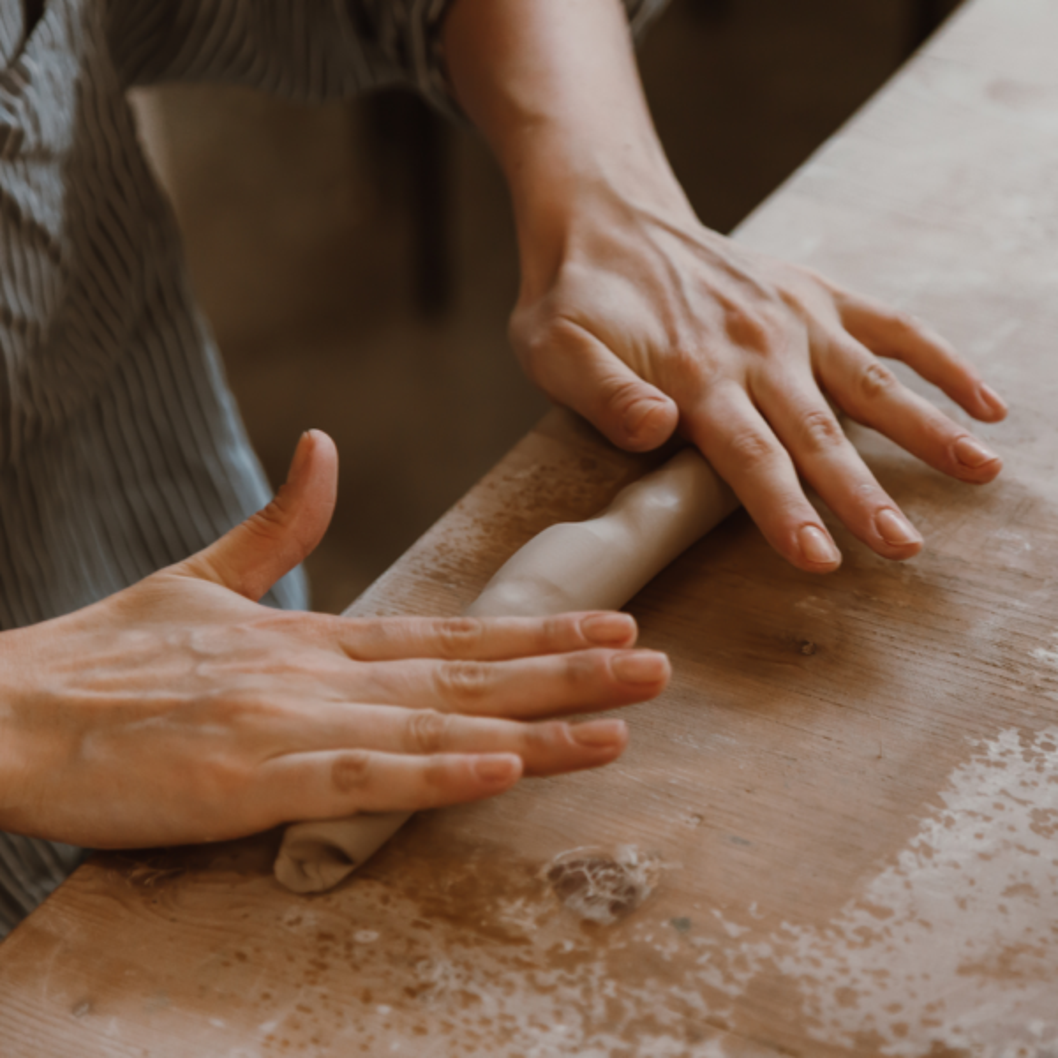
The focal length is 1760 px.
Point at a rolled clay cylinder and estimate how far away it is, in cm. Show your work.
Position in the image: (540, 593)
Endpoints: (283, 882), (702, 459)
Span in pixels = √((702 - 283)² + (882 - 459)²) = 595 px
Real span ≈ 16.5 cm
Distance = focal length × real span / span in pixels = 1760 × 16.5 / 595 = 48.8 cm
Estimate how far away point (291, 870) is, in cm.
43.4
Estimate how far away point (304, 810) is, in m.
0.431
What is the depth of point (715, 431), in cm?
51.9
